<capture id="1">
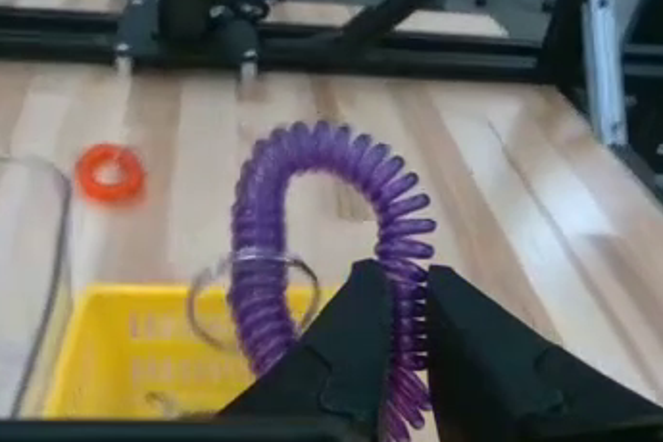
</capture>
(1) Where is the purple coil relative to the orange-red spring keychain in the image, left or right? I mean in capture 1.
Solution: Right
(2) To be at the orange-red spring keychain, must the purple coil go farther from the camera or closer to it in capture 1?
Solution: Farther
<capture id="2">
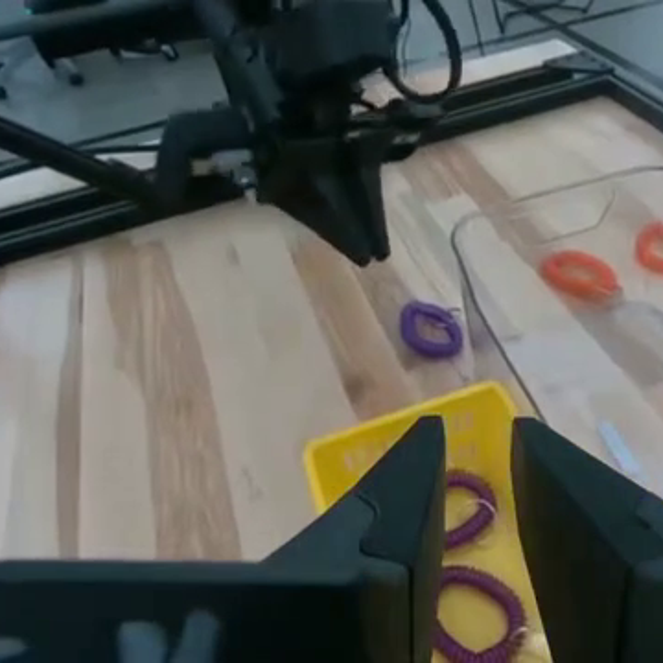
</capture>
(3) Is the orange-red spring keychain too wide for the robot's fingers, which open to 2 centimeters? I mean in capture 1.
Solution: Yep
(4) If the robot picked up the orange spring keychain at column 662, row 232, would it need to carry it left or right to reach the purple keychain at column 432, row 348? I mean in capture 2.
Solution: Left
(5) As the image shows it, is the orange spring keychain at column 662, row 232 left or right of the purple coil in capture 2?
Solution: Right
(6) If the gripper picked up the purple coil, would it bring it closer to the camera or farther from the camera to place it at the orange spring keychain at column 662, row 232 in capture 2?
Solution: Farther
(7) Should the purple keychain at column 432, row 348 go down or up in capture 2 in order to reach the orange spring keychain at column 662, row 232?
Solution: Up
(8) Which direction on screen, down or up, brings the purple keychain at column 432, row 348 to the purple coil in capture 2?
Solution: Down
